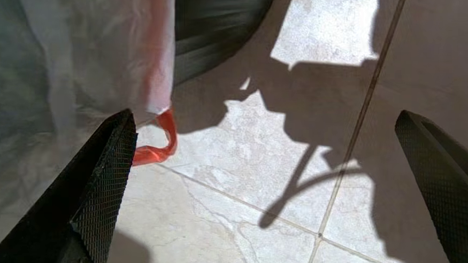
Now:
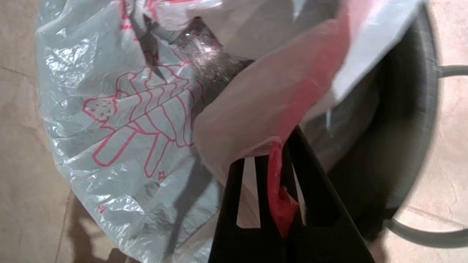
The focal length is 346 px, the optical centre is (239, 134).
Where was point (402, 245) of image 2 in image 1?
out of view
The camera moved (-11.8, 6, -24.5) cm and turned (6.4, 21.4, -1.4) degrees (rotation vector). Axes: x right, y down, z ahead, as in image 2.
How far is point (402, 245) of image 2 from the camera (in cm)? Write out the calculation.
Same point in image 1: out of view, so can't triangulate
Estimated depth ≈ 51.8 cm
